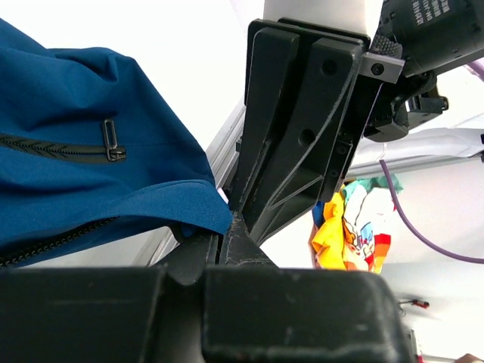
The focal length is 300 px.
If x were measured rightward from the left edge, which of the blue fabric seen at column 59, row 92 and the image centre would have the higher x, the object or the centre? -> the centre
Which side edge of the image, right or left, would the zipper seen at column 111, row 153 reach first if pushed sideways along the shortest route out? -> left
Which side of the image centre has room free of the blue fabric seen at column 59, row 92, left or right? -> right
